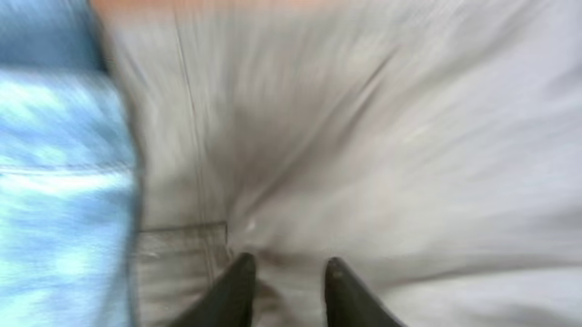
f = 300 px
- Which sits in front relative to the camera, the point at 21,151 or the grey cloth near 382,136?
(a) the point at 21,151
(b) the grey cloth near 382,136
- a
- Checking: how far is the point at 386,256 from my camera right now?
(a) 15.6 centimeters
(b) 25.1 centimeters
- a
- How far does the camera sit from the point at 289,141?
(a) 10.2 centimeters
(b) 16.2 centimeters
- b
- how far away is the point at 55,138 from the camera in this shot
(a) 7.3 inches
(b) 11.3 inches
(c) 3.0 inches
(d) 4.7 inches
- d
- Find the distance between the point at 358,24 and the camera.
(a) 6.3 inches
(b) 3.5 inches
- a
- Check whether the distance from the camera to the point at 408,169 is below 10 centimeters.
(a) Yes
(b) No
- b
